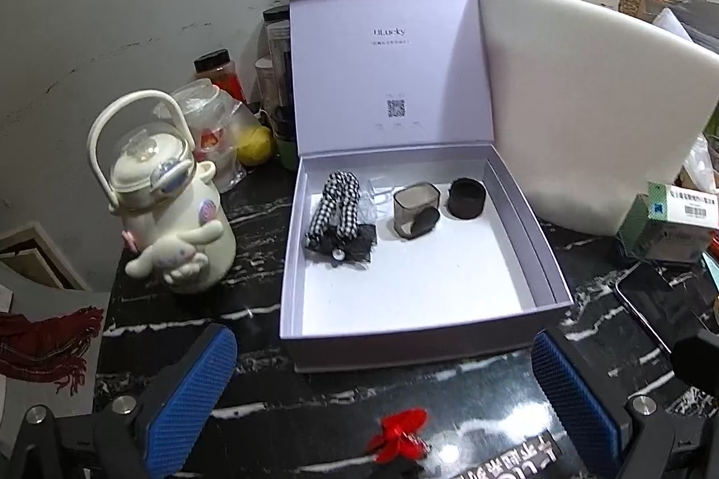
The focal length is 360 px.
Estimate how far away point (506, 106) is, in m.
0.363
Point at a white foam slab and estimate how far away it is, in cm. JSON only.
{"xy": [593, 109], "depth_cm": 28.7}
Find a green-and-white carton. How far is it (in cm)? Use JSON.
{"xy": [676, 216], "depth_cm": 27.7}
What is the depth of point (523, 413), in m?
0.237
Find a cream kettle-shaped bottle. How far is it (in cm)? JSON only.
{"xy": [170, 202], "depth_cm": 25.4}
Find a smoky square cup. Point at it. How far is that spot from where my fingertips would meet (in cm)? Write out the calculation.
Where the fingertips would meet: at (379, 317), depth ≈ 13.1 cm
Smoky square cup: at (417, 212), depth ≈ 34.6 cm
Forward = object depth - fingertip depth = 34.6 - 13.1 = 21.5 cm
Right of the fingertips ≈ 3.6 cm
Down from the fingertips ≈ -4.6 cm
Total distance = √(forward² + right² + down²) = √(21.5² + 3.6² + (-4.6)²) = 22.3 cm
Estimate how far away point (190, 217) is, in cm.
26.7
